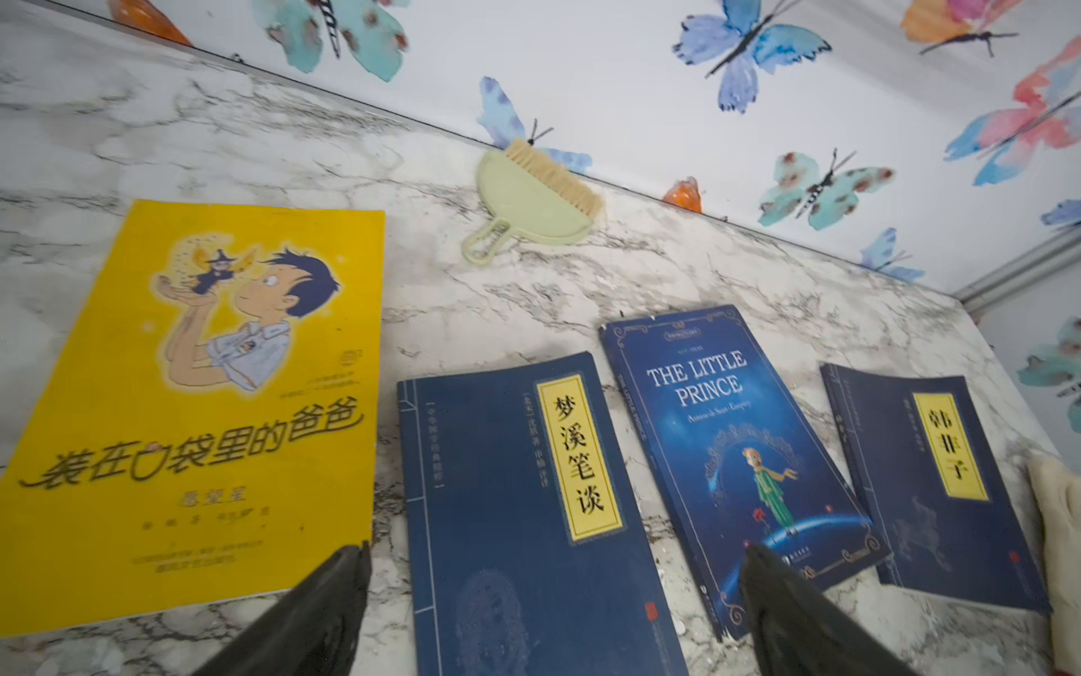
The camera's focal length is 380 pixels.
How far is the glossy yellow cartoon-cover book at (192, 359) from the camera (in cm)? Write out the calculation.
Actual size ~ 20.5 cm
Edges: (181, 605), (199, 204)
Size in the image = sqrt((199 - 181)**2 + (605 - 204)**2) = 401 px
Depth = focal length * actual size / size in the image = 380 * 20.5 / 401 = 19.4 cm
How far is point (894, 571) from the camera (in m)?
0.285
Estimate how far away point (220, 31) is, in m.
0.325
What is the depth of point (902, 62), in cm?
36.4
